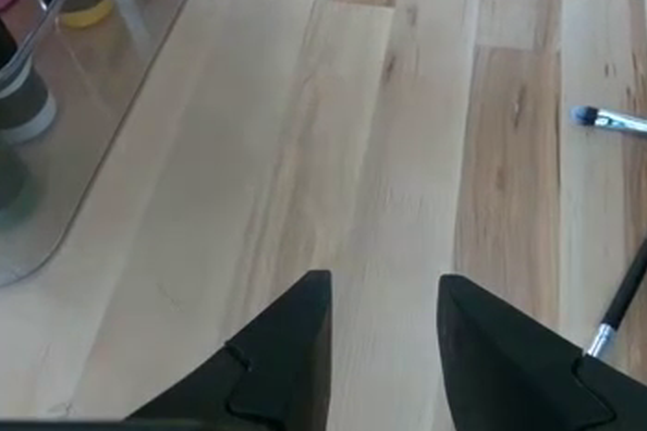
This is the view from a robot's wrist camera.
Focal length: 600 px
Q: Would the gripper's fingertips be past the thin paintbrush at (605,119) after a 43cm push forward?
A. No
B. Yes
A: B. Yes
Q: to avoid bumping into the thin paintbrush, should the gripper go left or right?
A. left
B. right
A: A. left
